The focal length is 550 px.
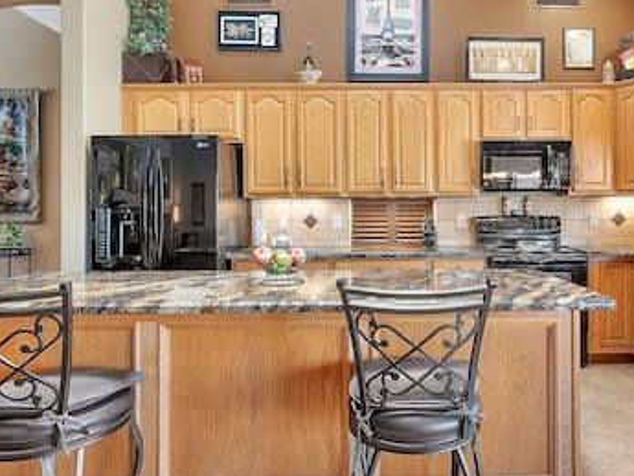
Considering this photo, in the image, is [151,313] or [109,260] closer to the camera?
[151,313]

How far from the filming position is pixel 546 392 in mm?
2026

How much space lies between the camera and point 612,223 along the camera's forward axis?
4.54 m

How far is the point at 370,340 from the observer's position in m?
1.60

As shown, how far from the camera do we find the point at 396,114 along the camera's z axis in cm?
442

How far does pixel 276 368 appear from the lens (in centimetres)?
215

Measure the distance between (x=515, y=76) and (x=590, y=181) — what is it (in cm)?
115

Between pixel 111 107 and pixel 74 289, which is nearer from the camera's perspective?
pixel 74 289

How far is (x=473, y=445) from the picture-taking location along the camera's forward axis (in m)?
1.66

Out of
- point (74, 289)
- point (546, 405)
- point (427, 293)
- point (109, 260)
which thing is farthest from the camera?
point (109, 260)

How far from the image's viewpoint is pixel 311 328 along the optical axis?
213 cm

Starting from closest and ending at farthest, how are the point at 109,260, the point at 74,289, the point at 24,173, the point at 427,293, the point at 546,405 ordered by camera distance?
the point at 427,293 < the point at 546,405 < the point at 74,289 < the point at 109,260 < the point at 24,173

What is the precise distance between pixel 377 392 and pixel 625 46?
4068mm

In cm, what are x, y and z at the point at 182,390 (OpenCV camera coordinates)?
(-49, 57, 220)

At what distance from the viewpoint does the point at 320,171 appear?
453cm

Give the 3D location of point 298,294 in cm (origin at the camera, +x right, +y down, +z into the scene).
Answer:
(-6, 21, 208)

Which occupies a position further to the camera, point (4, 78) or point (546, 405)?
point (4, 78)

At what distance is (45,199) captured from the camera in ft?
24.2

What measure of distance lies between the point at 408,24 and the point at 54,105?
484cm

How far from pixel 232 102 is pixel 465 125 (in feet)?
6.33

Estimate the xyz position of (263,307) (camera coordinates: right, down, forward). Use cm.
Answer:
(-17, 23, 192)

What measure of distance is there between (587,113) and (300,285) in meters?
3.24

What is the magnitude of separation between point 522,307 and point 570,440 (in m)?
0.61
